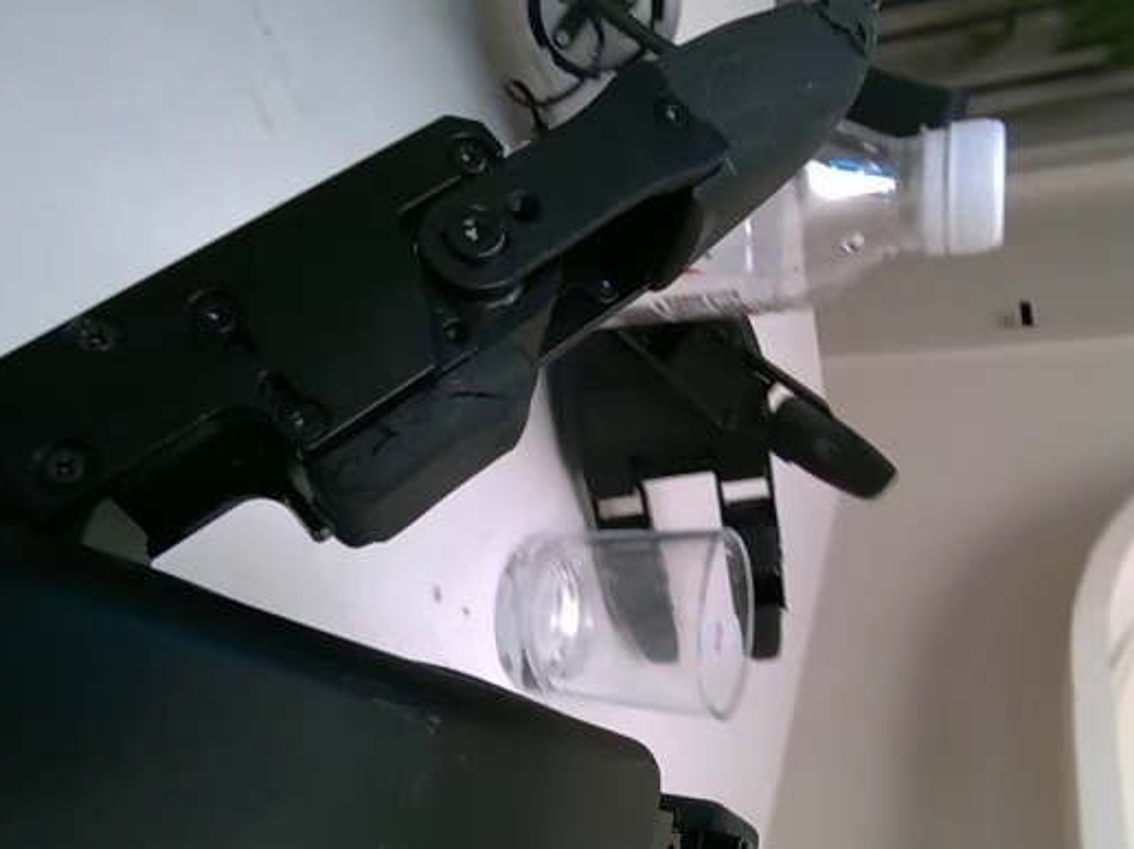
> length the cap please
3.2 cm.
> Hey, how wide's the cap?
1.9 cm.
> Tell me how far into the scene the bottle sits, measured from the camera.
21.9 cm.
